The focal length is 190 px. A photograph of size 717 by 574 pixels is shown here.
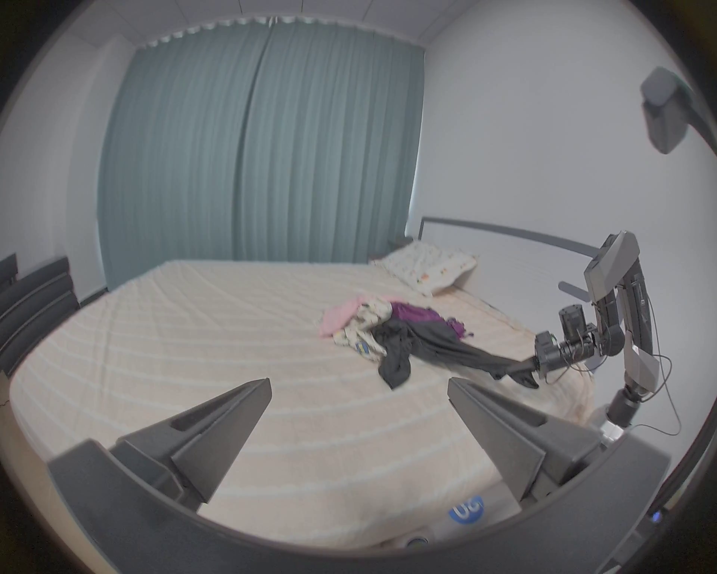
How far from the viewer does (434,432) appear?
31.6 cm

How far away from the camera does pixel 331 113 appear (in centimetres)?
133.9

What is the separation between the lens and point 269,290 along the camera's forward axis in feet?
2.862

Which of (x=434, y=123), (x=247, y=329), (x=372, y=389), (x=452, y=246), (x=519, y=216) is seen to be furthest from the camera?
(x=434, y=123)

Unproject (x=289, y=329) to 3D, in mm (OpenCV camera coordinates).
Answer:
(-220, 137, 606)

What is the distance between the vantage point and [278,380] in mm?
406

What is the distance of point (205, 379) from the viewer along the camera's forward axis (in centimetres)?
35.2

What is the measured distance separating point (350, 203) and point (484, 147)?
1154 millimetres

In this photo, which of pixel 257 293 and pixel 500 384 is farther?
pixel 257 293

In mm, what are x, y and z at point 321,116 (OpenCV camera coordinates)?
(-314, -1485, 1329)

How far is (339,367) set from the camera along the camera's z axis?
476 mm

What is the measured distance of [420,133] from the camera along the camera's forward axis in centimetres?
154.6

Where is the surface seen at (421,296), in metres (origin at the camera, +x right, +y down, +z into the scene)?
(0.340, 0.053, 1.008)

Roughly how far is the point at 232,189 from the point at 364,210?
1.189 m

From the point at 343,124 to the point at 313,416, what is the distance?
6.527 feet

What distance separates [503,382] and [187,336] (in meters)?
0.948

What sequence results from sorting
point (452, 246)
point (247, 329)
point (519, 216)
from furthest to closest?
point (452, 246)
point (519, 216)
point (247, 329)

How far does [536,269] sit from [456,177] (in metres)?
0.865

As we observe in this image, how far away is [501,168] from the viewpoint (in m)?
0.820

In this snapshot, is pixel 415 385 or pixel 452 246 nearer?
pixel 415 385

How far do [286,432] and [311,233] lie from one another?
1603 millimetres

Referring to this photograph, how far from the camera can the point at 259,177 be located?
1389mm

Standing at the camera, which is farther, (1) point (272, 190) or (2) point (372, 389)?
(1) point (272, 190)
